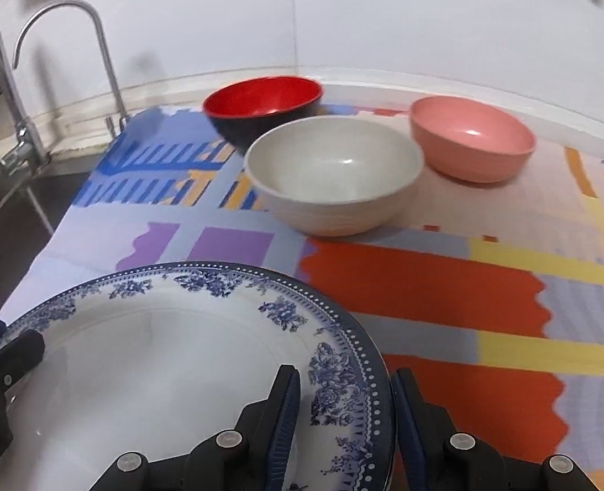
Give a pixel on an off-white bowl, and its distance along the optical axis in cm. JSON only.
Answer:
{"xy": [334, 179], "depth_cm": 27.9}

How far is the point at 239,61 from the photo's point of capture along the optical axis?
0.396m

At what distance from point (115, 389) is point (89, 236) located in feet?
0.642

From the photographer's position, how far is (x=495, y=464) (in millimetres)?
57

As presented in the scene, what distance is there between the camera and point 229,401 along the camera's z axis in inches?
5.12

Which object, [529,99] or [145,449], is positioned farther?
[529,99]

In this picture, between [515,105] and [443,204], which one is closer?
[443,204]

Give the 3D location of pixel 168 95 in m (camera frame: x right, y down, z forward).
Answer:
(-0.197, -0.220, 0.436)

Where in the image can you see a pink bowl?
(472, 138)

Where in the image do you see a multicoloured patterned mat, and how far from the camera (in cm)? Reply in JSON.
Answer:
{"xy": [450, 291], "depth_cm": 20.2}

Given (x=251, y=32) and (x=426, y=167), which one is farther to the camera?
(x=251, y=32)

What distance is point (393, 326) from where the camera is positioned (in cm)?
18.9

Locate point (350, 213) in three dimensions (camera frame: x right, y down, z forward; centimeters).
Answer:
(2.8, -1.9, 19.8)

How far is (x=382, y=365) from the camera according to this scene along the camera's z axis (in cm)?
11.2

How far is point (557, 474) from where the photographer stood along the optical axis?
1.88 inches

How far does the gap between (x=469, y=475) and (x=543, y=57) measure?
1.419 feet

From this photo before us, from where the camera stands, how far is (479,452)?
62 millimetres

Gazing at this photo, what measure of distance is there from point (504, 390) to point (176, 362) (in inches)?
6.81

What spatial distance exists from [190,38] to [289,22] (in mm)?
137

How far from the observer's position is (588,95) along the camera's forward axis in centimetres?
28.4
